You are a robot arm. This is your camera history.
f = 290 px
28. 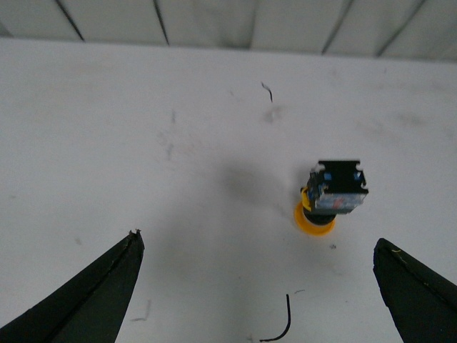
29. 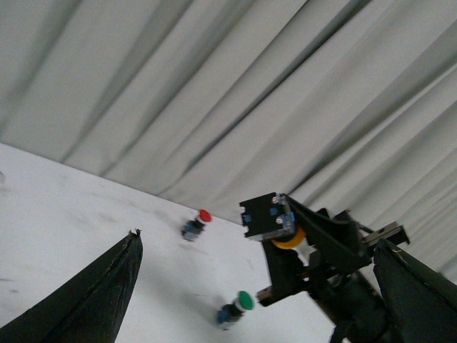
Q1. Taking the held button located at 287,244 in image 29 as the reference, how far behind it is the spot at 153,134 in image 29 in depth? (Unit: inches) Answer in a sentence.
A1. The spot at 153,134 in image 29 is more remote from the camera than the held button located at 287,244 in image 29 by 11.6 inches.

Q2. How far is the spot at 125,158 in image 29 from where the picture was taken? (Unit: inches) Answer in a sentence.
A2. The estimated depth of the spot at 125,158 in image 29 from the camera is 23.9 inches.

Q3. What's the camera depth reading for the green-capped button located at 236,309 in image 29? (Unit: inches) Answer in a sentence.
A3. The camera is separated from the green-capped button located at 236,309 in image 29 by 20.4 inches.

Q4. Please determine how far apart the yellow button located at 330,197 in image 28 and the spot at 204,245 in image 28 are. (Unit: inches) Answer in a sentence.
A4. The Euclidean distance from the yellow button located at 330,197 in image 28 to the spot at 204,245 in image 28 measures 5.2 inches.

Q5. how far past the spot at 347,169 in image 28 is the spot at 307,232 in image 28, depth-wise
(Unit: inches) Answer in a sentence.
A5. The depth gap between the spot at 347,169 in image 28 and the farther spot at 307,232 in image 28 is 2.4 inches.

